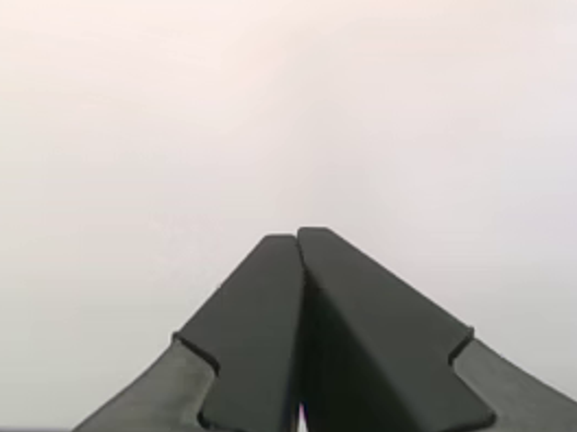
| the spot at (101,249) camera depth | 94.4 centimeters. |
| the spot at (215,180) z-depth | 93.2 centimeters. |
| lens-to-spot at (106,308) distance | 97.0 centimeters. |
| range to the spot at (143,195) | 92.7 centimeters. |
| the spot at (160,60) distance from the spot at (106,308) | 29.1 centimeters. |
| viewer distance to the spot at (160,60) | 87.6 centimeters. |
